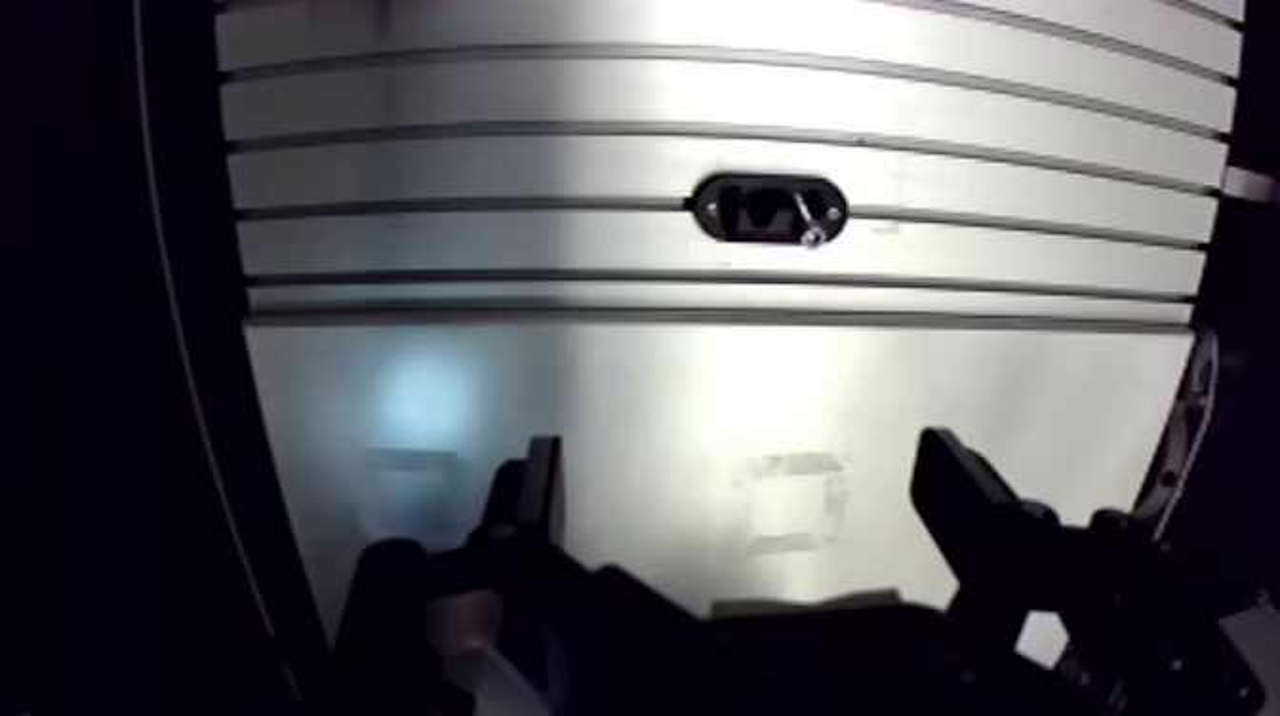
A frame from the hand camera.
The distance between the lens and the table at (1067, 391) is 52.7 cm.
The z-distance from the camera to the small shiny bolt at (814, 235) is 46.1 cm.
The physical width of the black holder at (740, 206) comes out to 4.5 cm.
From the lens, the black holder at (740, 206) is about 45.6 cm away.
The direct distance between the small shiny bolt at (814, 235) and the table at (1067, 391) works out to 28.0 cm.
